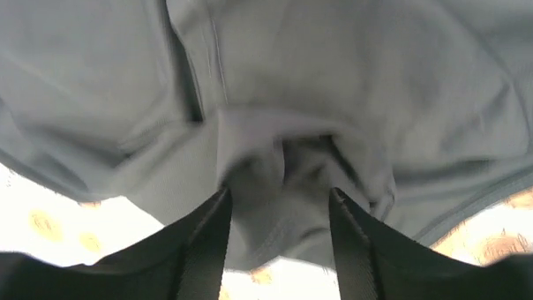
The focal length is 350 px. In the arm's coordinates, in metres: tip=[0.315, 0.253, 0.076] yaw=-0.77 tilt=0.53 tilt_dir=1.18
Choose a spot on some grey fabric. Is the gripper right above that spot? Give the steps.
Grey fabric: at (279, 67)
Where the gripper would land: (292, 168)
Error right in the image ≈ -0.013 m
Error up in the image ≈ 0.045 m
Image right, in the arm's axes = (cos(yaw), sin(yaw)) = (cos(-0.77), sin(-0.77)) = (0.718, -0.696)
Image up, in the arm's axes = (-sin(yaw), cos(yaw)) = (0.696, 0.718)
Move = error right × image right + error up × image up = -0.013 × (0.718, -0.696) + 0.045 × (0.696, 0.718) = (0.022, 0.041) m
Goal = tip + move = (0.315, 0.253) + (0.022, 0.041) = (0.337, 0.294) m
Length of the move = √(0.022² + 0.041²) = 0.047 m
Lined up (within 0.02 m)? 0.047 ≥ 0.02, so no
